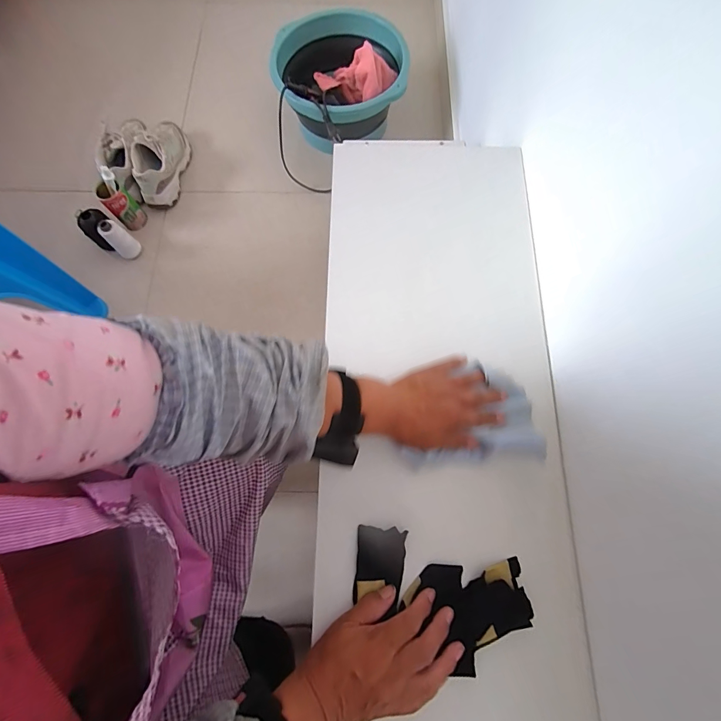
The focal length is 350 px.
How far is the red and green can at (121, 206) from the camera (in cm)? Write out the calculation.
Edge pixels: (99, 182), (143, 227)
Real size ≈ 16.3 cm
Size in pixels = √((143 − 99)² + (227 − 182)²) = 63 px
Depth = focal length × real size / size in pixels = 350 × 16.3 / 63 = 90.6 cm
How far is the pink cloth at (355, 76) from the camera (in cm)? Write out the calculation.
Edge pixels: (322, 91), (380, 55)
Real size ≈ 18.7 cm
Size in pixels = √((380 − 322)² + (91 − 55)²) = 68 px
Depth = focal length × real size / size in pixels = 350 × 18.7 / 68 = 96.2 cm
